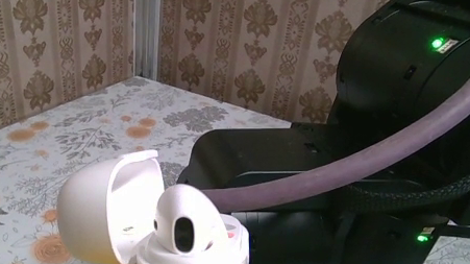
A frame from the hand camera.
Query: Someone named the side of the white earbud near (x=189, y=220) that the lid near (x=107, y=201) is on and got it right. Which side did they name, left or right?
Result: Left
Query: Quick one: tapping the white earbud near (x=189, y=220) to move it nearer the lid near (x=107, y=201). left or right side, as seen in the image?
Result: Right
